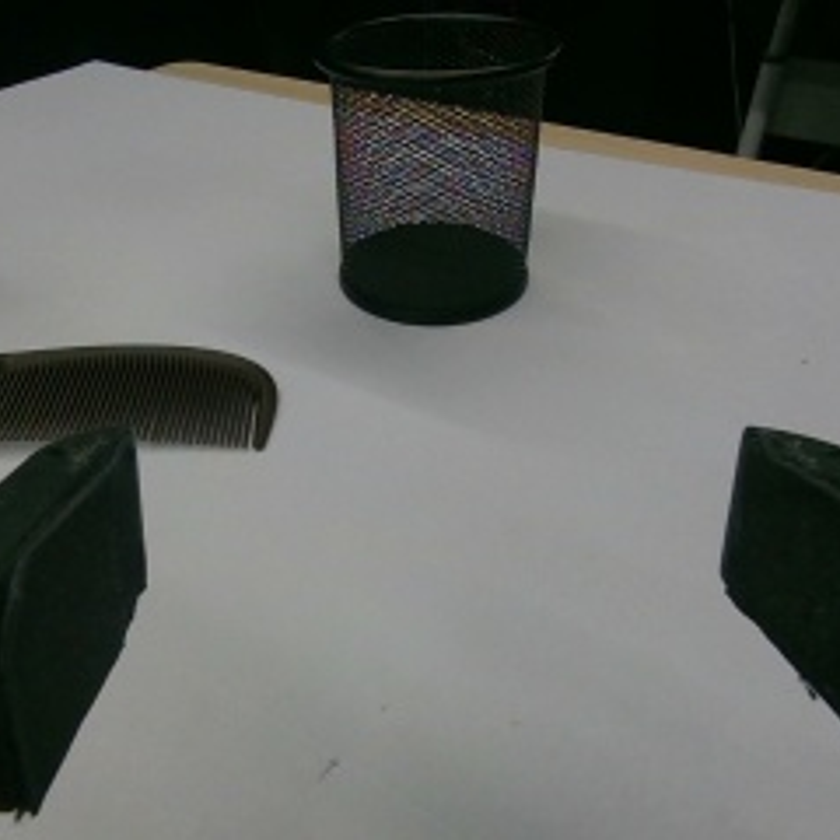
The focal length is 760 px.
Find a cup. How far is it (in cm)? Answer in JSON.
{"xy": [435, 78], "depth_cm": 24.4}
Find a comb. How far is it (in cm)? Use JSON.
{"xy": [190, 393], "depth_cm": 27.3}
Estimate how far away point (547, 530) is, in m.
0.223
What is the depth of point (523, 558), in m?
0.215
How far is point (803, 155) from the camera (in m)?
1.578
